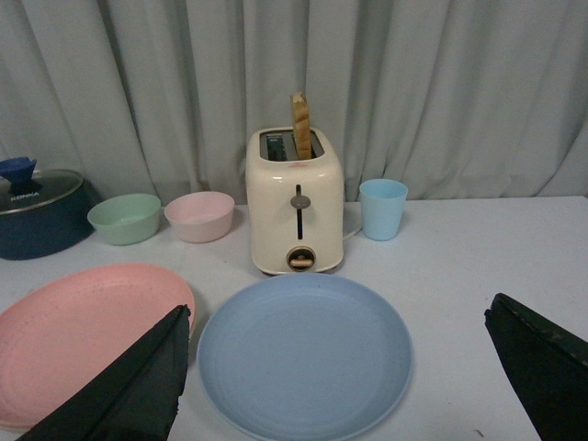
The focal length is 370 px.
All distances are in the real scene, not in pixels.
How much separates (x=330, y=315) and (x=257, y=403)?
140mm

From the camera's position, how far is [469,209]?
68.3 centimetres

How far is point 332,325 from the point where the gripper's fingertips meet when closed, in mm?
351

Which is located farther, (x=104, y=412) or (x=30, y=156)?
(x=30, y=156)

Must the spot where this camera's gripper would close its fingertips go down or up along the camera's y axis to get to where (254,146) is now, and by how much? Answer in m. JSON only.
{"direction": "up", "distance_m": 0.139}

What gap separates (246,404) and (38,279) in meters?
0.398

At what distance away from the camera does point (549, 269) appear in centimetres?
52.8

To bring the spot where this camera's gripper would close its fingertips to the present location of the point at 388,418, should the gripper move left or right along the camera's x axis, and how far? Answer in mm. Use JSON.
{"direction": "right", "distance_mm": 80}

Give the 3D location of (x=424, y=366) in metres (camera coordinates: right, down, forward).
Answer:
(0.139, 0.152, 0.391)

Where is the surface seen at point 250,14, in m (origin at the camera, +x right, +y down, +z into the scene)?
(-0.062, -0.298, 0.514)

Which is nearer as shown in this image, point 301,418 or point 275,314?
point 301,418

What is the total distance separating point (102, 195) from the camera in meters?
0.681

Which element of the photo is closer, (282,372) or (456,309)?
(282,372)

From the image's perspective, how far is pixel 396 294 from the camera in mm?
491

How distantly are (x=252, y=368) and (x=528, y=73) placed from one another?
60.6cm

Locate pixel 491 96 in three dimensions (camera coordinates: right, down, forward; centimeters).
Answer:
(32.4, -21.1, 59.7)

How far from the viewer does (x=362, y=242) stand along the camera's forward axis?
1.963ft

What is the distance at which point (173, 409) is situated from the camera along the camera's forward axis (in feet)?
0.301

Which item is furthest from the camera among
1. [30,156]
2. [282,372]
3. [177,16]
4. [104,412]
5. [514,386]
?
[30,156]

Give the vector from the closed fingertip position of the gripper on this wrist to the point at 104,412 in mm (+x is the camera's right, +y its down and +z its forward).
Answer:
(-43, 13, -33)

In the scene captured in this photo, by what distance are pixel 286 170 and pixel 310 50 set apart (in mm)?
217

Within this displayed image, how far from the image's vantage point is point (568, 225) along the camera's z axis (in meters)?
0.626

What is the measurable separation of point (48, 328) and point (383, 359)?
15.72 inches

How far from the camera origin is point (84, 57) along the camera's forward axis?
546 millimetres

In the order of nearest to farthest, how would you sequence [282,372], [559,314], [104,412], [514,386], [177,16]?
[104,412] < [514,386] < [282,372] < [559,314] < [177,16]

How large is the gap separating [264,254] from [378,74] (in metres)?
0.345

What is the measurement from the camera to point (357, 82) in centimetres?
59.7
